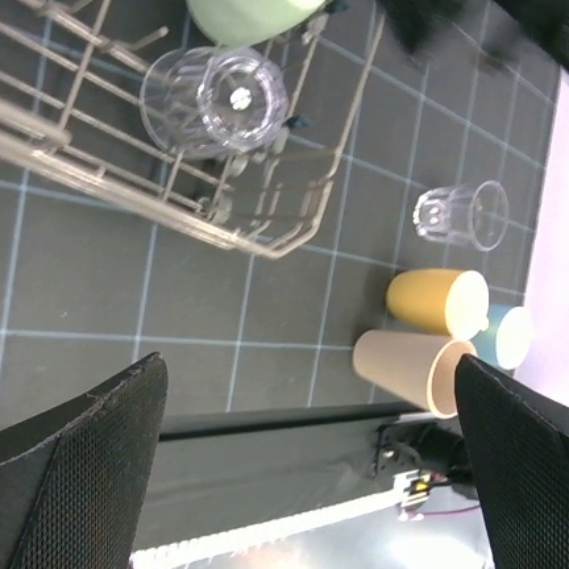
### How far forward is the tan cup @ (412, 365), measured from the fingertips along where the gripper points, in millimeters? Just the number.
215

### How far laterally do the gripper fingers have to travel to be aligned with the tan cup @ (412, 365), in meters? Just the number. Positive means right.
0.102

